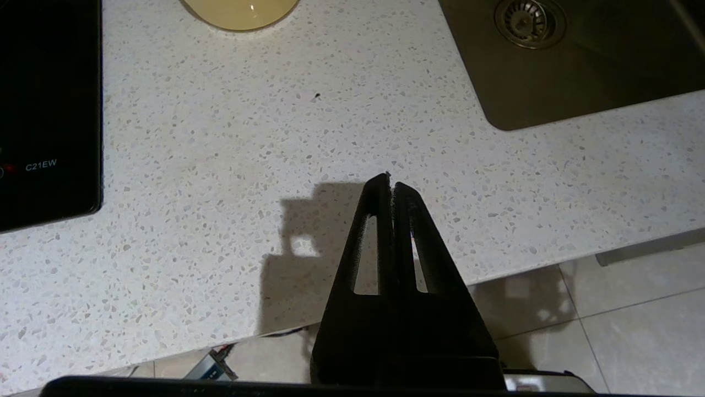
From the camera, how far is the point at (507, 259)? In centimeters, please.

24.2

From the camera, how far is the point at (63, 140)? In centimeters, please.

26.7

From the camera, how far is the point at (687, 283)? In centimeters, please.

92.1

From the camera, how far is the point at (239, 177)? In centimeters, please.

26.1

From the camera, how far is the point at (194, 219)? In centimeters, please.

25.1

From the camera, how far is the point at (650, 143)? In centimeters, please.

26.5

